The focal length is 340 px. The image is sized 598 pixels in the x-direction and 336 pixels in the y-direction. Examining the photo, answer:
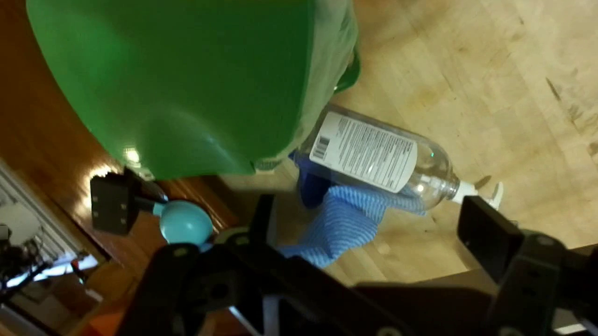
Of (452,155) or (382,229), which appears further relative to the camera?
(382,229)

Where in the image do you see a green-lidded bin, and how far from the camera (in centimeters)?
(173,79), 27.1 centimeters

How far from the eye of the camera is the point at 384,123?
47.5cm

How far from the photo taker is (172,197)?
48.9 cm

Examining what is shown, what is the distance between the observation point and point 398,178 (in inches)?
16.87

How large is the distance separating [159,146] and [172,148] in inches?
0.64

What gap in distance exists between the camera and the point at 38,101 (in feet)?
1.668

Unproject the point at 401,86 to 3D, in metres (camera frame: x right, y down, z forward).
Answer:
(0.128, -0.108, 0.444)

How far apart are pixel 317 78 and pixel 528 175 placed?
0.353 meters

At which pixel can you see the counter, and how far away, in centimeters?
[528,79], 39.0 centimeters

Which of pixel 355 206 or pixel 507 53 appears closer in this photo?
pixel 507 53

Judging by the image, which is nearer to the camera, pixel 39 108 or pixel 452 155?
pixel 452 155

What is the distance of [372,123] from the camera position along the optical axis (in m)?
0.463

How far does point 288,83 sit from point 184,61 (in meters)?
0.085

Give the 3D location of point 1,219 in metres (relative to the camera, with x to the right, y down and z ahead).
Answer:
(-1.364, 0.228, 1.560)

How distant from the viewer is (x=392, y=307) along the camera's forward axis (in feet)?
0.285

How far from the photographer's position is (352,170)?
17.72 inches

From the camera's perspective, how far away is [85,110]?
1.106 feet

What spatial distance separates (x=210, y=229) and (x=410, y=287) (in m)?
0.417

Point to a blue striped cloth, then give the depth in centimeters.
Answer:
(350, 216), 48.1 centimeters
